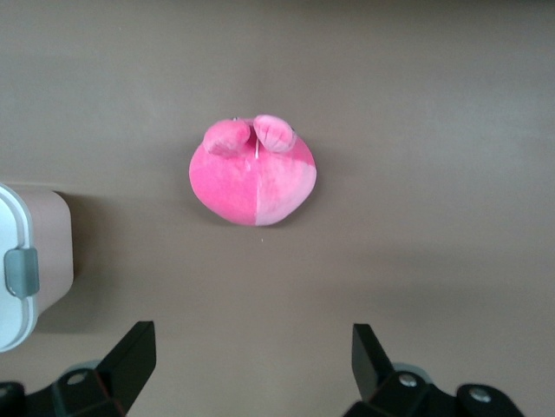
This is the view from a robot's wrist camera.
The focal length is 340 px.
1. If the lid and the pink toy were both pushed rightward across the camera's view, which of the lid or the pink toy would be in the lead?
The pink toy.
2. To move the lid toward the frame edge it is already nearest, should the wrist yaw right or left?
Right.
